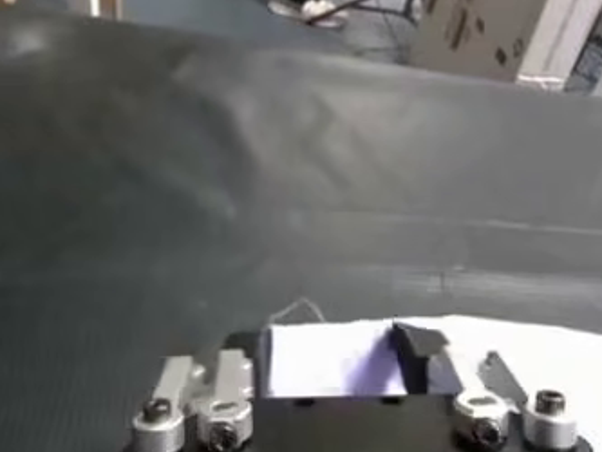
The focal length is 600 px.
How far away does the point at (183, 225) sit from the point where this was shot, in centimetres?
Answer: It's roughly 27.4 centimetres from the lens.
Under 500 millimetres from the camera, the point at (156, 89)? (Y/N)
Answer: Y
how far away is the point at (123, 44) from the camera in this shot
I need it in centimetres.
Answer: Looks like 38.2 centimetres.
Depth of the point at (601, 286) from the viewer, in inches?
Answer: Close to 11.3 inches.
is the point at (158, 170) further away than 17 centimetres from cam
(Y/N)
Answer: Y
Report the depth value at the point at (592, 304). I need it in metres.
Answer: The point at (592, 304) sits about 0.277 metres away.
